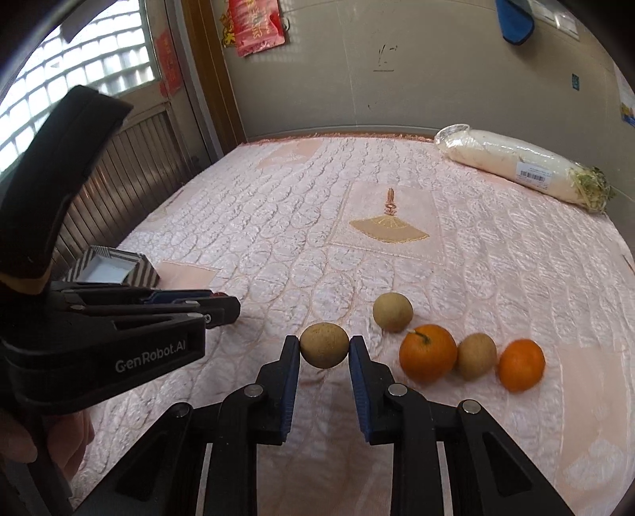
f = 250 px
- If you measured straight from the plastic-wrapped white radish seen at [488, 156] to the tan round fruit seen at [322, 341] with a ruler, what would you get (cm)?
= 35.0
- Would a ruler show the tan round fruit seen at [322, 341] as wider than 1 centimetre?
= Yes.
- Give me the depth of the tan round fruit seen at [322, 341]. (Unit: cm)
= 11.0
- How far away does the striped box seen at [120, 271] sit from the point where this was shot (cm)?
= 25.7
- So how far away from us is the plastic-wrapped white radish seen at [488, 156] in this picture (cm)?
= 25.5
